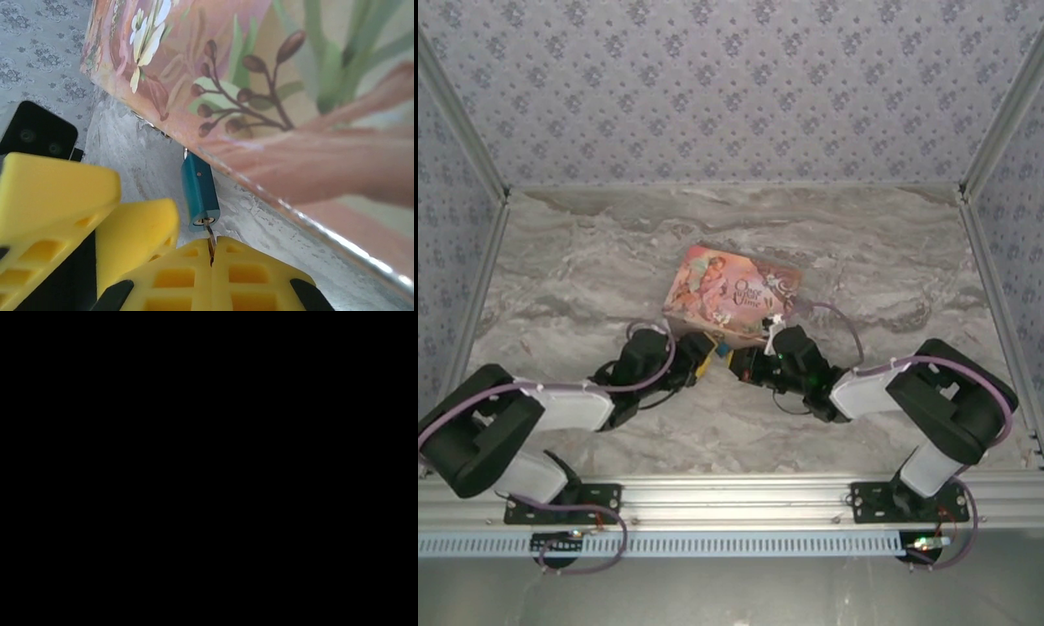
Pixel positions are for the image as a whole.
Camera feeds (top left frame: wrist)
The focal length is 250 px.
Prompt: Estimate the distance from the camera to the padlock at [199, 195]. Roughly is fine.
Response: about 9 cm

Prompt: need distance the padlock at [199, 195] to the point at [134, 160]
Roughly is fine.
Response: about 24 cm

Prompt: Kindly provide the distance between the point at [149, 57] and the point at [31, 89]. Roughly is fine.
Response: about 60 cm

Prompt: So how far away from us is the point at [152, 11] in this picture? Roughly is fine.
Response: about 8 cm

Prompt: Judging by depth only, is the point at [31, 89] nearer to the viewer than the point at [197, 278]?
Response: no

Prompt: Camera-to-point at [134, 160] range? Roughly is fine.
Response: about 31 cm

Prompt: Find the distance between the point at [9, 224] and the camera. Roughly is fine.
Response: about 7 cm

